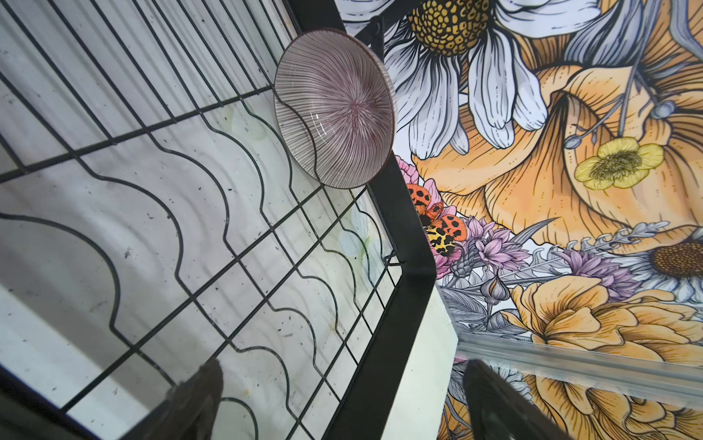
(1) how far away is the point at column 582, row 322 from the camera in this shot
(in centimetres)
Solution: About 40.5 cm from the camera.
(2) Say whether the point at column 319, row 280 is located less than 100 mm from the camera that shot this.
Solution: No
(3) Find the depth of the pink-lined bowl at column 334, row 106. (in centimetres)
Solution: That's 23.3 cm.
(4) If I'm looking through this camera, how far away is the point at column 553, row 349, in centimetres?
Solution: About 46.0 cm.
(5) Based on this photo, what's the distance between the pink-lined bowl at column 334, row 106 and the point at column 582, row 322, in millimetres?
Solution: It comes to 504 mm.
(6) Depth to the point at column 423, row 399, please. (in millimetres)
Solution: The depth is 391 mm.
